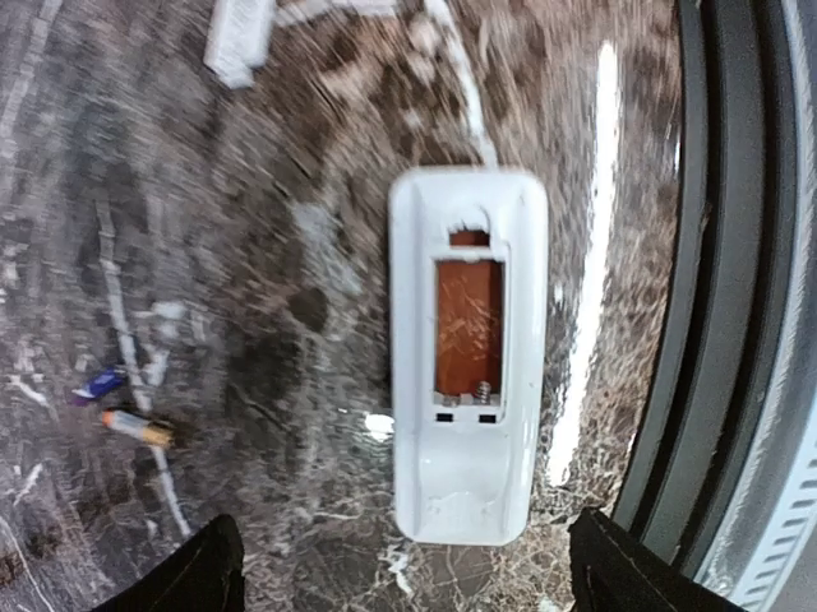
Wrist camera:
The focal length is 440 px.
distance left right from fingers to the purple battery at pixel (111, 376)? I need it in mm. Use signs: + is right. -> -140
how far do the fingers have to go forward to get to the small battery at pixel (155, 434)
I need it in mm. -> 69
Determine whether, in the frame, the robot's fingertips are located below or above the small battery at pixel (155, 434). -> below
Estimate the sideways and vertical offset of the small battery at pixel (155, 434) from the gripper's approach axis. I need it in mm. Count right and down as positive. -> [-112, 34]
